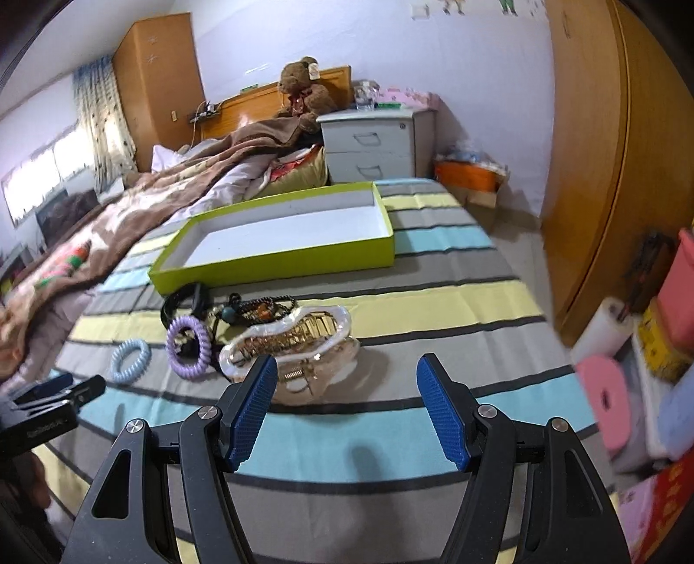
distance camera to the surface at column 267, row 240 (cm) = 32.0
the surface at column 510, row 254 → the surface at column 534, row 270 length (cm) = 13.7
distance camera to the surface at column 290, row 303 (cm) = 23.1
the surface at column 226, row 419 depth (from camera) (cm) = 7.1
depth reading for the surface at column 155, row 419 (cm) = 15.1
